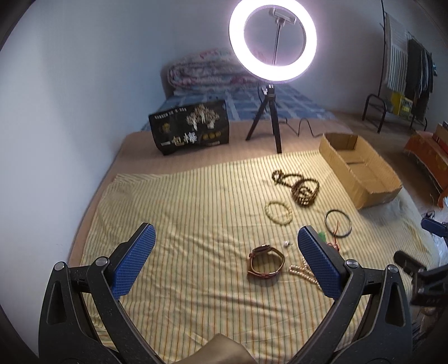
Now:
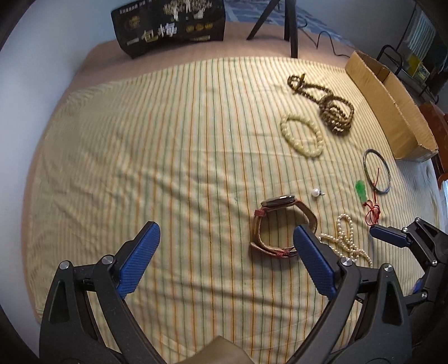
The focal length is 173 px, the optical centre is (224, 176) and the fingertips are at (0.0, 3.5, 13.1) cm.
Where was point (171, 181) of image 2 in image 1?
[203, 242]
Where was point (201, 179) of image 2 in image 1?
[220, 240]
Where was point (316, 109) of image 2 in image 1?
[289, 192]
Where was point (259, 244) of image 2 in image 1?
[253, 271]
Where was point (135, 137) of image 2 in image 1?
[178, 216]
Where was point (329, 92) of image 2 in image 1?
[302, 176]
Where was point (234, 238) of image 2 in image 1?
[239, 270]
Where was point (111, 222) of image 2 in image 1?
[165, 263]
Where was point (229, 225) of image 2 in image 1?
[235, 263]
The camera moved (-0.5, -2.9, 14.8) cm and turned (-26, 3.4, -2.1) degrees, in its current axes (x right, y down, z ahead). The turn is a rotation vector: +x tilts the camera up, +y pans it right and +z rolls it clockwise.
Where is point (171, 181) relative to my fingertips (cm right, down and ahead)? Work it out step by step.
In image 1: (203, 242)
Lens distortion: small
With the camera's turn undone = (203, 242) rotated by (26, -3.4, 2.1) degrees = (193, 160)
Shift in x = 193 - 171 = 22 px
Pixels from centre = 193 - 224 = -31 px
Depth = (focal length · move right - pixels from centre · move ahead) / shift = (173 · (-0.5) - (-31) · 14.8) / 22 = (-86.5 - (-458.8)) / 22 = 372.3 / 22 = 16.9 cm
Right of the camera ≈ -5.4 cm
Down from the camera ≈ 0.5 cm
Offset = (right, down, depth) - fingertips = (-5.4, 0.5, 16.9) - (0.0, 3.5, 13.1) = (-5.4, -3.0, 3.8) cm
Between the fingers? no
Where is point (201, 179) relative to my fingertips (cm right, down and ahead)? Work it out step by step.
In image 1: (220, 240)
Lens distortion: too large to triangulate
Depth by eye ≈ 17.1 cm
Right of the camera = (x - centre x) · depth / focal length = (201 - 224) · 17.1 / 173 = -2.3 cm
Down from the camera = (y - centre y) · depth / focal length = (179 - 176) · 17.1 / 173 = 0.3 cm
Offset = (right, down, depth) - fingertips = (-2.3, 0.3, 17.1) - (0.0, 3.5, 13.1) = (-2.3, -3.2, 4.0) cm
Between the fingers? no
